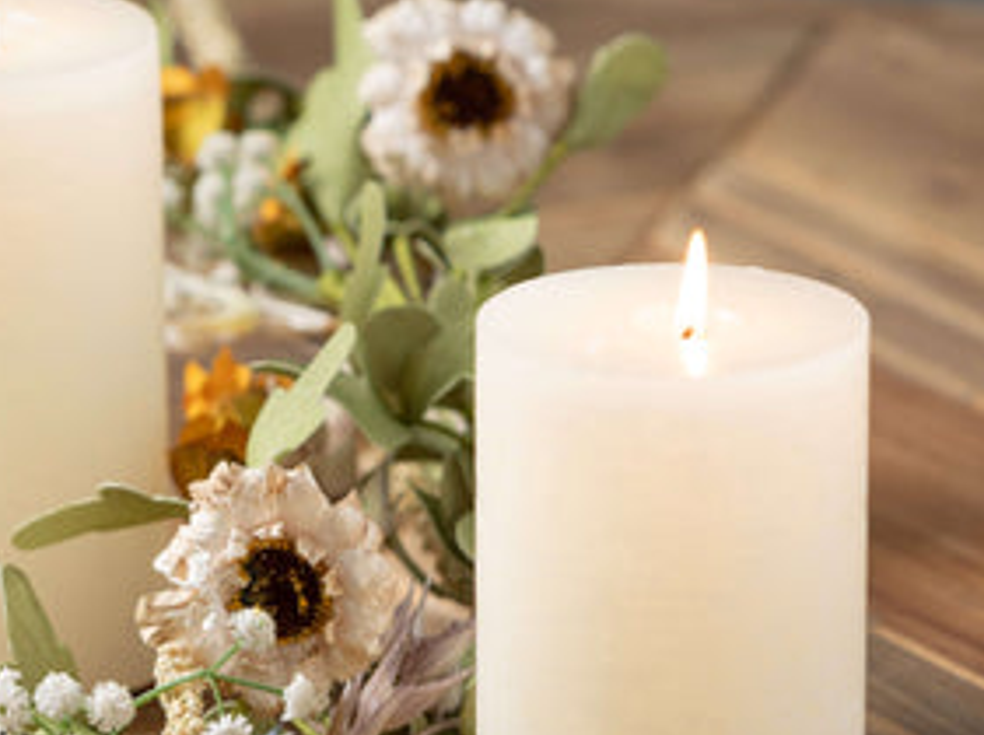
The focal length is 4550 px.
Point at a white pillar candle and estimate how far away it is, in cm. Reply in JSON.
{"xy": [674, 659], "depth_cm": 86.6}
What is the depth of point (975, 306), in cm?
131.5
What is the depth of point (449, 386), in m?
1.02
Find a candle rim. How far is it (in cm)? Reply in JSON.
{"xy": [667, 365], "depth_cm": 86.8}
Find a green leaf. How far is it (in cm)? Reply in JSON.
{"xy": [334, 113], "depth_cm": 117.8}
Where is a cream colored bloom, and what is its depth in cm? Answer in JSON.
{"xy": [274, 579], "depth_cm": 94.0}
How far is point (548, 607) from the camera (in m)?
0.88
